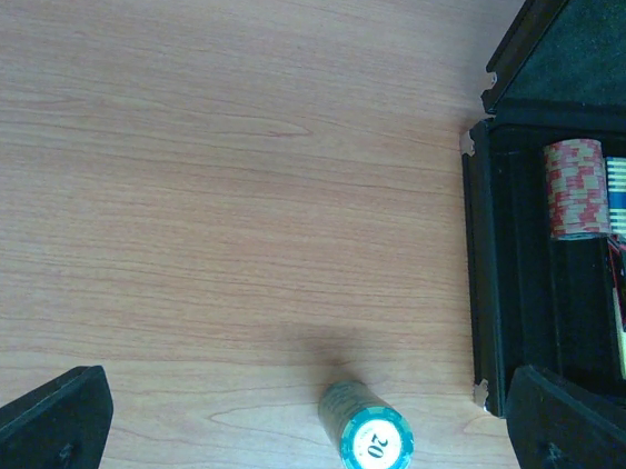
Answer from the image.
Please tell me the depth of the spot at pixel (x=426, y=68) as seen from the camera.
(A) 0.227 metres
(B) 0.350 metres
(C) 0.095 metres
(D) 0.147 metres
B
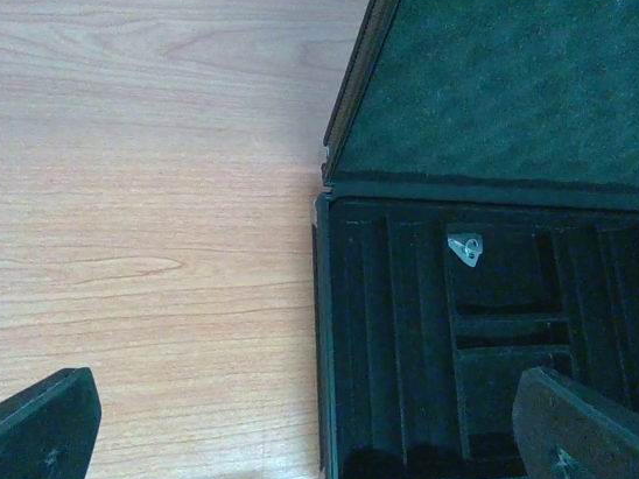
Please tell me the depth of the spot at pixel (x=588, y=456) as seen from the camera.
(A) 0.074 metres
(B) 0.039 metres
A
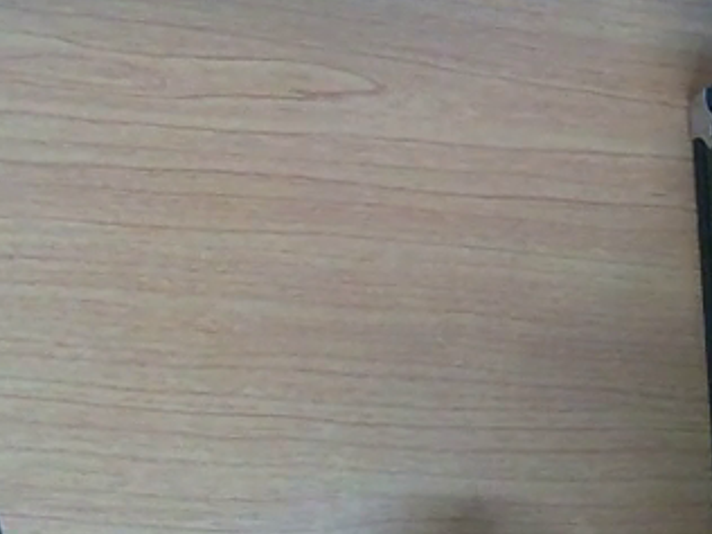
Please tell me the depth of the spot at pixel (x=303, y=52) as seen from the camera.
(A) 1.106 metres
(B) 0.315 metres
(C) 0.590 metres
B
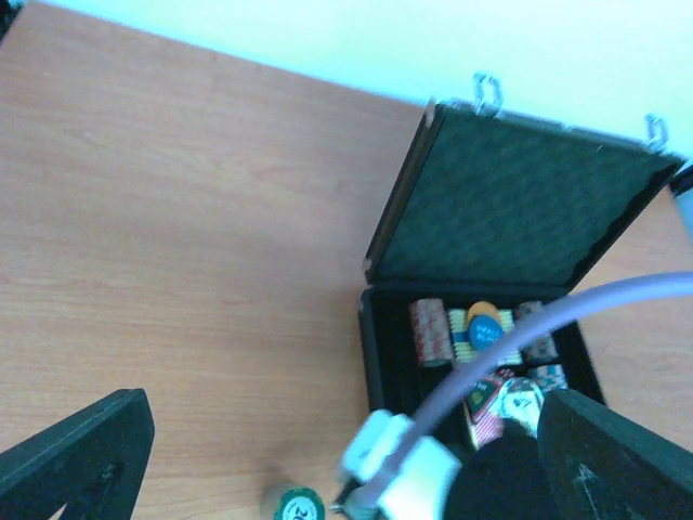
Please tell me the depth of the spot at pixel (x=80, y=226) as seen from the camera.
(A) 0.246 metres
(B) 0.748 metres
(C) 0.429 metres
C
